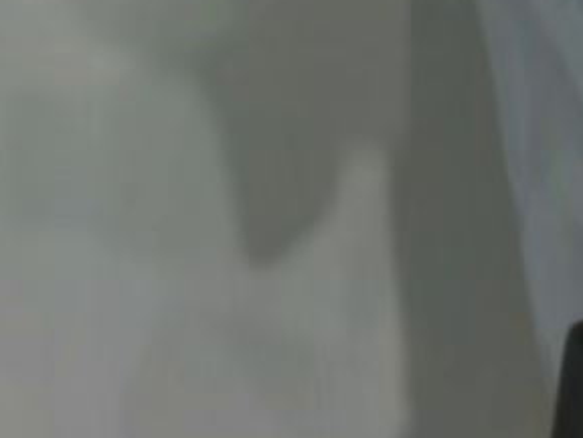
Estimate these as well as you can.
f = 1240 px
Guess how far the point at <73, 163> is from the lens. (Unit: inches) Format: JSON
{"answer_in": 8.7}
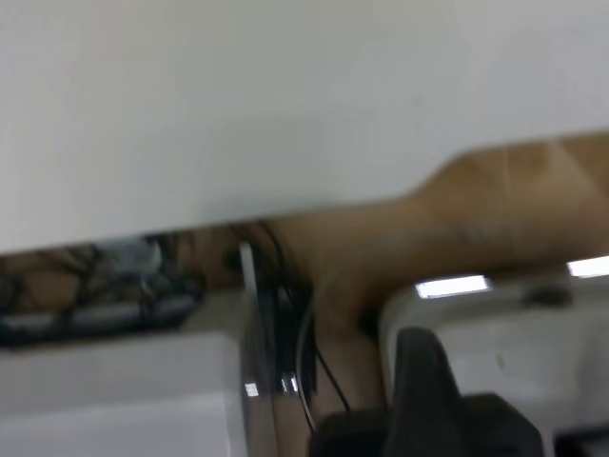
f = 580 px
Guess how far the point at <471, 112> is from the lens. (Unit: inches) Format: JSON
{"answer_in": 14.9}
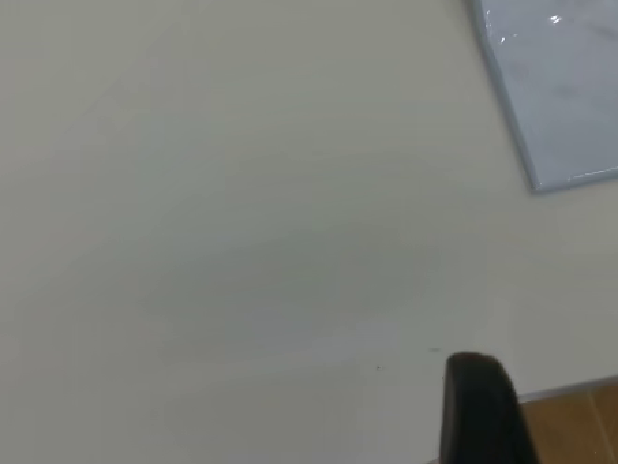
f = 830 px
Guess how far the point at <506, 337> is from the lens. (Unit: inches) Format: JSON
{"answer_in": 17.9}
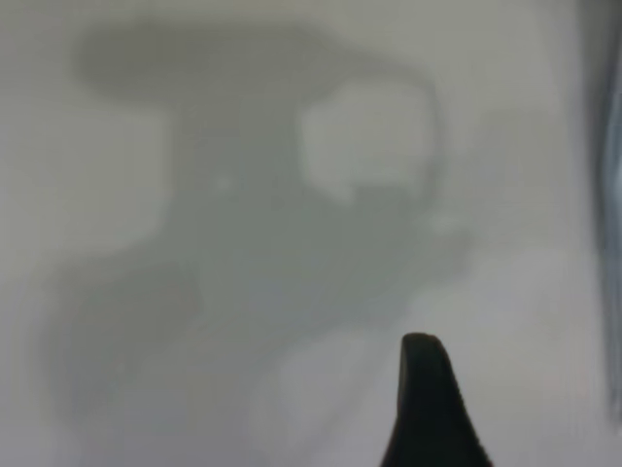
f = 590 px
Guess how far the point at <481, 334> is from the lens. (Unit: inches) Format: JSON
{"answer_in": 9.2}
